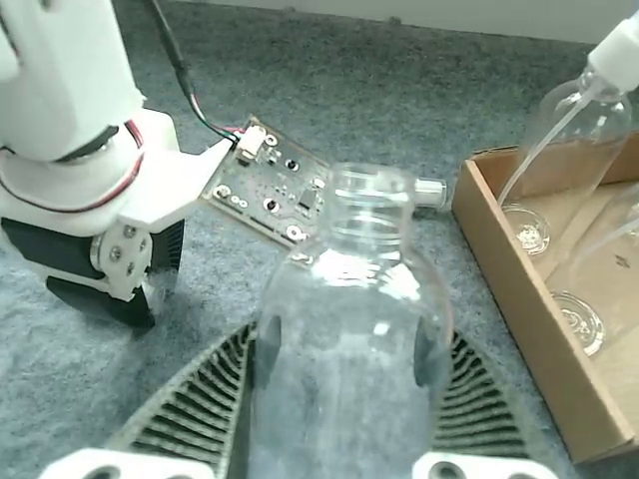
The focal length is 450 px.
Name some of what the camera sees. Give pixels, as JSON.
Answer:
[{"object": "clear bottle", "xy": [349, 259]}]

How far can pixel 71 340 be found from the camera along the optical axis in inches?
8.82

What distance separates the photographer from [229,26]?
0.406 meters

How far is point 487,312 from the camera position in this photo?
9.46 inches

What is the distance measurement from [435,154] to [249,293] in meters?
0.164

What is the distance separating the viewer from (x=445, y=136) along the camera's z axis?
0.325 m

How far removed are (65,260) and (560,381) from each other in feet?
0.671

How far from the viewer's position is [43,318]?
0.231m

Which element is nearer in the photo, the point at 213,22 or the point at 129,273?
the point at 129,273

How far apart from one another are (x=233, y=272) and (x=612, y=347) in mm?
201

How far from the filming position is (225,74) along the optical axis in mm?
363

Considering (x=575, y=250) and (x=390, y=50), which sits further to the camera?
(x=390, y=50)

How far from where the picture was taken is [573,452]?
0.641 feet

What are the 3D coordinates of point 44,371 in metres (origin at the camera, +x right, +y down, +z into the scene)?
(-0.136, 0.062, 0.214)

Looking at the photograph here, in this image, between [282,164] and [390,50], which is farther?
[390,50]

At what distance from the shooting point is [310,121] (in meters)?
0.332

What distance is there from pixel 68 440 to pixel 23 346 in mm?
56

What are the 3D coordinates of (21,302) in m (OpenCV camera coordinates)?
(-0.161, 0.033, 0.235)
